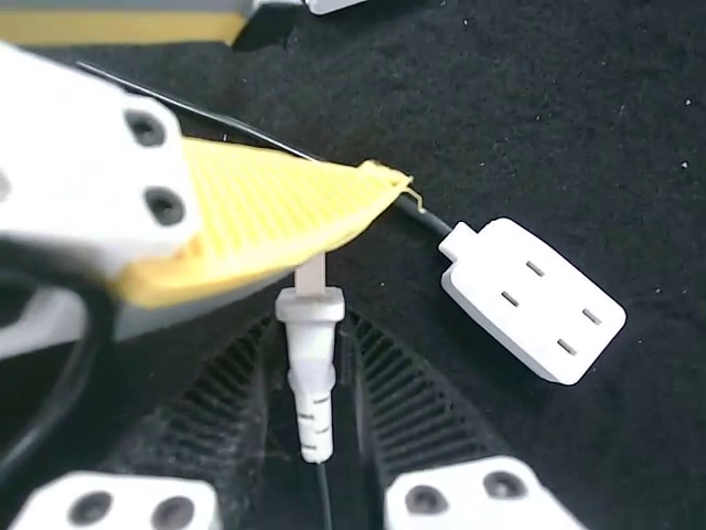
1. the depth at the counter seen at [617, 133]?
17.6 cm
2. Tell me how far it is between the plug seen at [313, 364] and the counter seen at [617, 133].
13.6 cm
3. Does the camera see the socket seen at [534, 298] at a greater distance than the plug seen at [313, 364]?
yep
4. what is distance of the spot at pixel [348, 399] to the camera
16.4 cm
